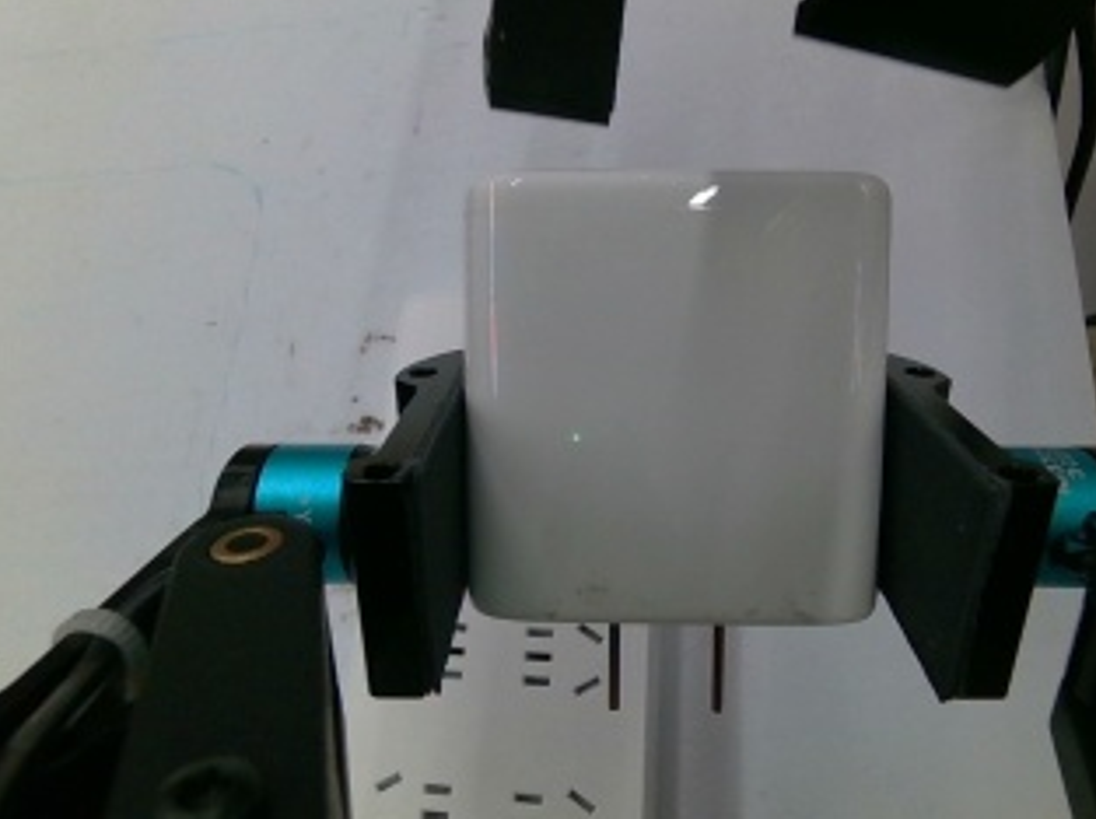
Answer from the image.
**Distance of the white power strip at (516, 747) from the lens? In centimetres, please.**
About 20.2 cm

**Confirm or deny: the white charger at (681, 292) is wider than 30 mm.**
Yep

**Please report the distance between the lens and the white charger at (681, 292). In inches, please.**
About 3.4 in

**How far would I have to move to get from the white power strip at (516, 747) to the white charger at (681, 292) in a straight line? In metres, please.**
About 0.160 m

